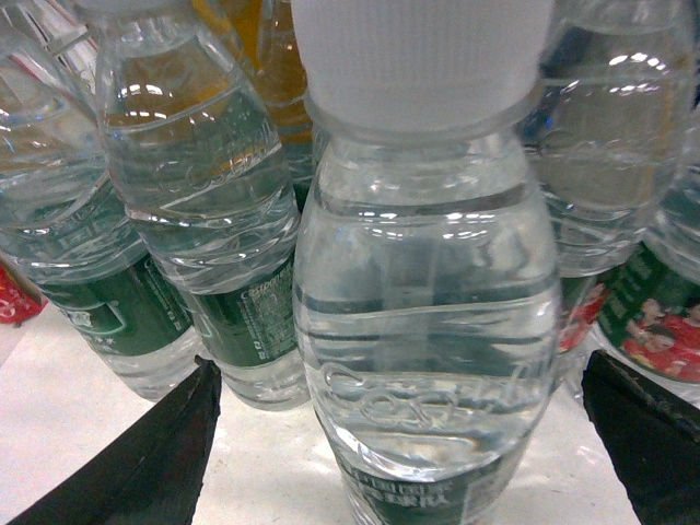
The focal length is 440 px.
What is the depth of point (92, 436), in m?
0.255
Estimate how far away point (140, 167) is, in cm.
13.7
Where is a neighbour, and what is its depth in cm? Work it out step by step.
Pixel: (198, 219)
Edge pixels: (135, 227), (287, 167)
Size in pixels = sqrt((287 - 135)^2 + (227 - 167)^2) = 163 px
Real size: about 5.7 cm
Distance = focal length * real size / size in pixels = 440 * 5.7 / 163 = 15.4 cm
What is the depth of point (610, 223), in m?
0.144
